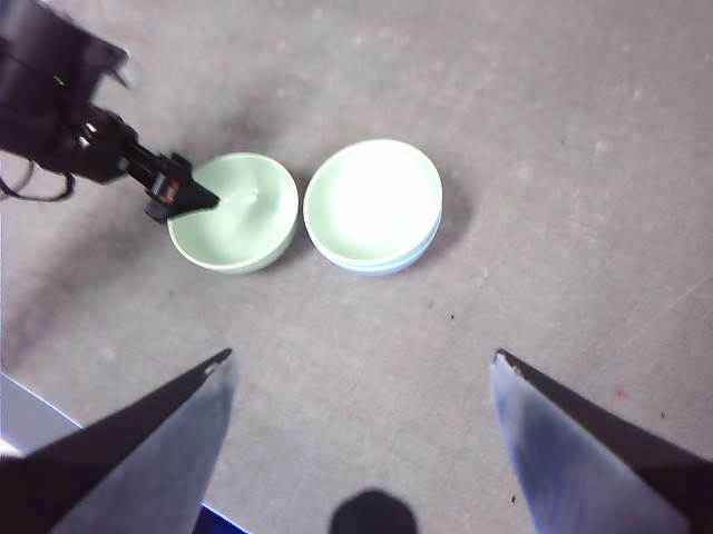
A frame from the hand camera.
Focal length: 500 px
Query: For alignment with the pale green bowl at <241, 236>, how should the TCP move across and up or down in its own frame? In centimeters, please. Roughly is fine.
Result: 13 cm left, then 10 cm down
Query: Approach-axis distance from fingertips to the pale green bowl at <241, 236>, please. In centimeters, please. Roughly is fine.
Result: 41 cm
